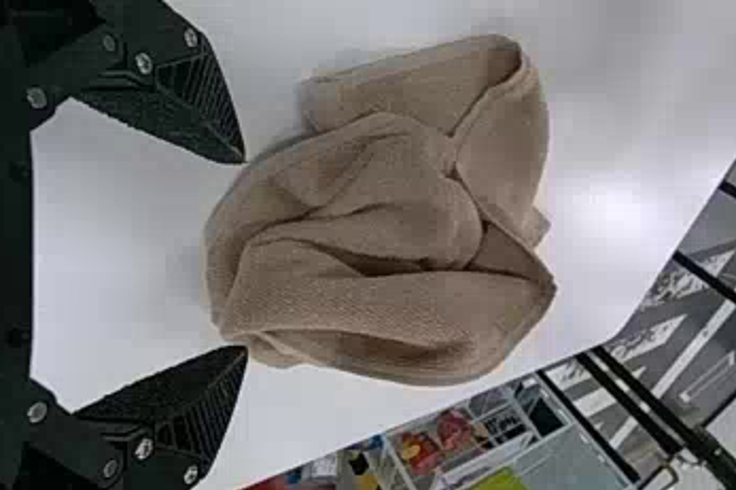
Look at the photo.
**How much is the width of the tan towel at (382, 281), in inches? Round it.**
10 in or so.

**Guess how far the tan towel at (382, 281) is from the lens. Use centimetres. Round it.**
About 25 cm from the camera.

